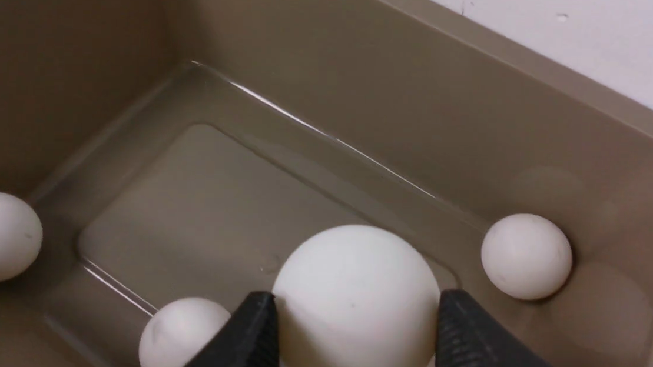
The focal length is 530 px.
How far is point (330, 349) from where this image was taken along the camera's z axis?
0.102 meters

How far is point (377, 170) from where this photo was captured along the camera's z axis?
0.288 m

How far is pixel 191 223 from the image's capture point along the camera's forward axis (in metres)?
0.264

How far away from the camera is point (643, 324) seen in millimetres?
175

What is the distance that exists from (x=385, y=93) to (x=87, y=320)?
0.556ft

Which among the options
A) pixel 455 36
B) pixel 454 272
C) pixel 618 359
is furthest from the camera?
pixel 454 272

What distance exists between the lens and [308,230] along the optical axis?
0.872 feet

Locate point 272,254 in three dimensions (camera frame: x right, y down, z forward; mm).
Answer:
(-26, 35, 257)

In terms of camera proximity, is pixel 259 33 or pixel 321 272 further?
pixel 259 33

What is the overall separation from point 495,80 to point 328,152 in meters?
0.101

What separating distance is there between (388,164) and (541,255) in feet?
0.304

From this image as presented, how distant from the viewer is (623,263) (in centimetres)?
21.1

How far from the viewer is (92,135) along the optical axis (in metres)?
0.280

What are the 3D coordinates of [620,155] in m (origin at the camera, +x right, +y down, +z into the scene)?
(0.120, -0.011, 0.216)

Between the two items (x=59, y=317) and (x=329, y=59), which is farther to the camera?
(x=329, y=59)

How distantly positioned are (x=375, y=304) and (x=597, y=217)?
0.173 m

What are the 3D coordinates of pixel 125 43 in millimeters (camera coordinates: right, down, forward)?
(-101, -70, 274)

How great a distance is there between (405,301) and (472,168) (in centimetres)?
16.9

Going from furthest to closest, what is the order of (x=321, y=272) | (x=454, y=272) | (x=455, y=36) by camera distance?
(x=454, y=272)
(x=455, y=36)
(x=321, y=272)

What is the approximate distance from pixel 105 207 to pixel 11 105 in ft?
0.198

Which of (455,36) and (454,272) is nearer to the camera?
(455,36)

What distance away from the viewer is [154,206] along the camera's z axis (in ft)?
0.876

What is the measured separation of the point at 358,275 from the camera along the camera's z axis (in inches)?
4.18
